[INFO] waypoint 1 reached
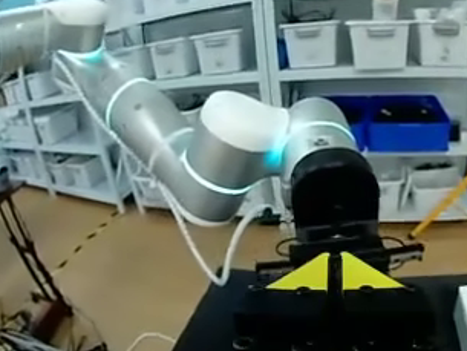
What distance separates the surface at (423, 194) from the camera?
154cm
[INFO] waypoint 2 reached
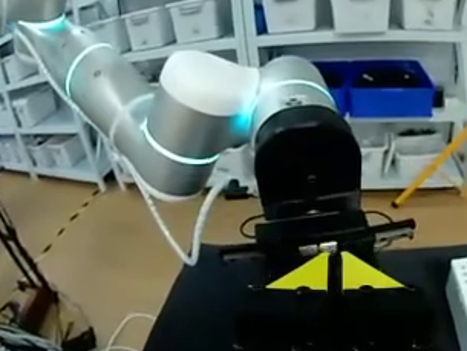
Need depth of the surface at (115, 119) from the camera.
38cm
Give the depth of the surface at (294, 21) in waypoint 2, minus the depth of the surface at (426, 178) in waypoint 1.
-24cm
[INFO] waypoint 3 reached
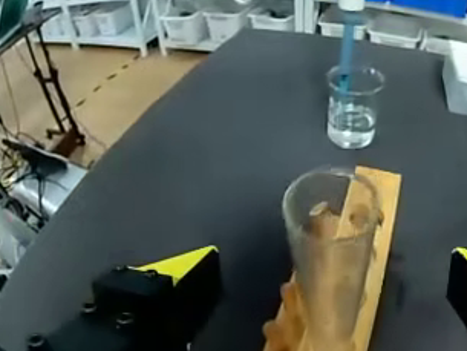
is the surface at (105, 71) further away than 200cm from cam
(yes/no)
yes
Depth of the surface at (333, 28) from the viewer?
172cm
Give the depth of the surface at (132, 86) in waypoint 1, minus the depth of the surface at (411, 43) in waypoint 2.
-117cm
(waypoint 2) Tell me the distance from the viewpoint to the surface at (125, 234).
195cm
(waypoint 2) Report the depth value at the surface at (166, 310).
49cm
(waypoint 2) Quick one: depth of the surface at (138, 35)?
175cm
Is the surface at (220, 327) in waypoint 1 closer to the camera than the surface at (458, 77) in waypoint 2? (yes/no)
yes
